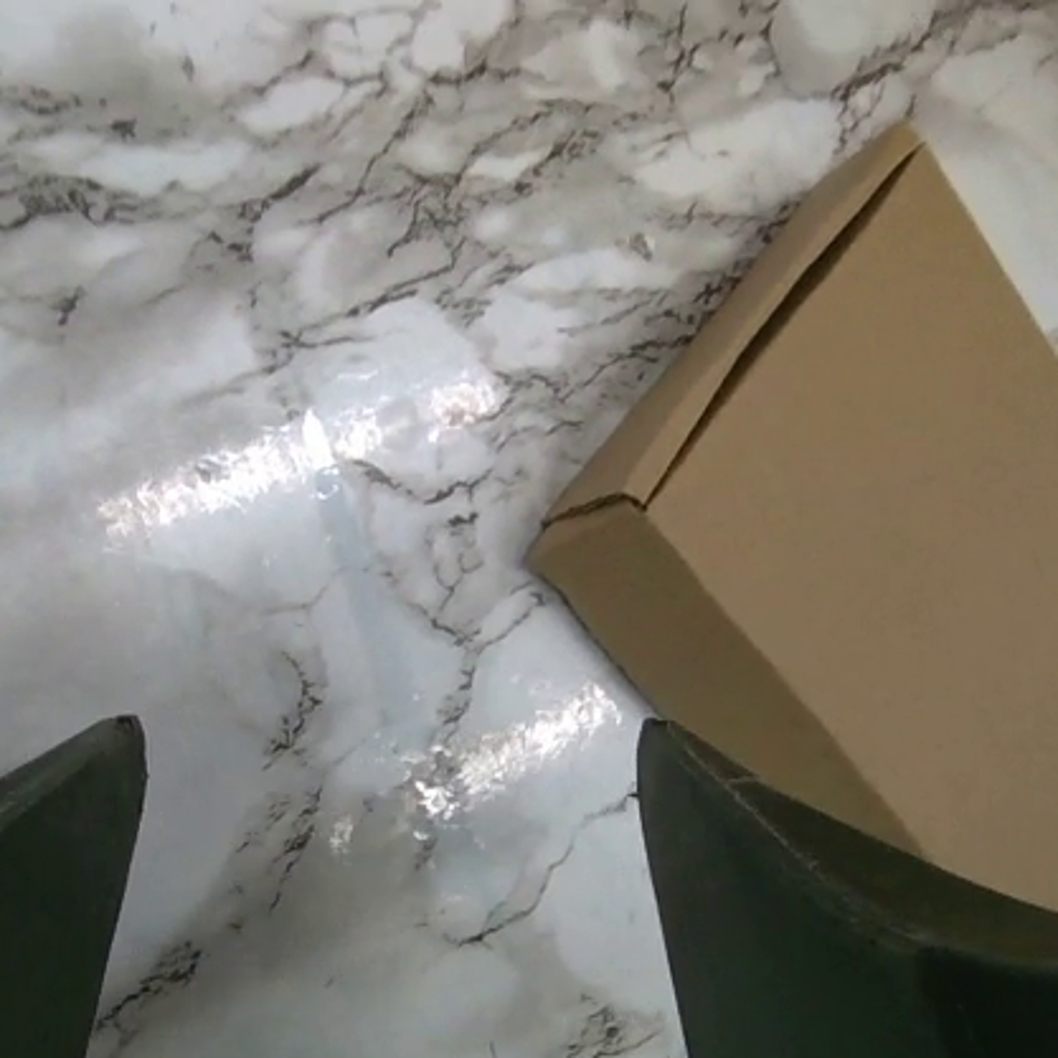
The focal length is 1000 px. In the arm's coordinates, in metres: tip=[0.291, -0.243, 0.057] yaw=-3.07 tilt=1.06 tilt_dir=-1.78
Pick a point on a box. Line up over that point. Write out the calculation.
Box: pixel (866, 551)
Going straight down, the gripper lands at: (295, 745)
Offset right in the image ≈ 0.116 m
Offset up in the image ≈ 0.040 m
Image right, in the arm's axes = (cos(yaw), sin(yaw)) = (cos(-3.07), sin(-3.07)) = (-0.997, -0.072)
Image up, in the arm's axes = (-sin(yaw), cos(yaw)) = (0.072, -0.997)
Move = offset right · image right + offset up · image up = 0.116 · (-0.997, -0.072) + 0.040 · (0.072, -0.997) = (-0.113, -0.048) m
Target = tip + move = (0.291, -0.243) + (-0.113, -0.048) = (0.178, -0.291) m
Distance to move = √((-0.113)² + (-0.048)²) = 0.123 m
Lined up to begin with (within 0.02 m)? 0.123 ≥ 0.02, so no
